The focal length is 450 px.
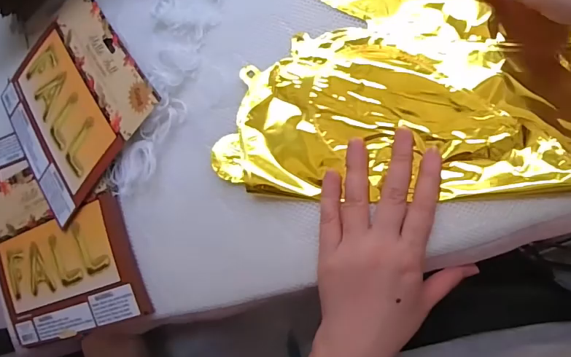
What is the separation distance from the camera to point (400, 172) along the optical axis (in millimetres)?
336

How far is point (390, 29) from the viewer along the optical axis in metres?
0.35

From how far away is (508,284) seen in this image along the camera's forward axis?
17.28 inches

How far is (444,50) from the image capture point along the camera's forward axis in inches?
13.46

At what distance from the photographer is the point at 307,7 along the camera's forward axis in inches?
14.83

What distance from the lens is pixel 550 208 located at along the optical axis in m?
0.31

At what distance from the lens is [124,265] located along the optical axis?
1.259ft

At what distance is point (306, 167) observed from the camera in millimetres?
359

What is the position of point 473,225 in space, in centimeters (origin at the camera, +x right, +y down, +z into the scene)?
(14.5, 3.9, 32.8)

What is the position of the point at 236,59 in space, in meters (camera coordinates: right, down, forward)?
(-0.047, -0.102, 0.389)

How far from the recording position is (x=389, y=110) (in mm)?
349
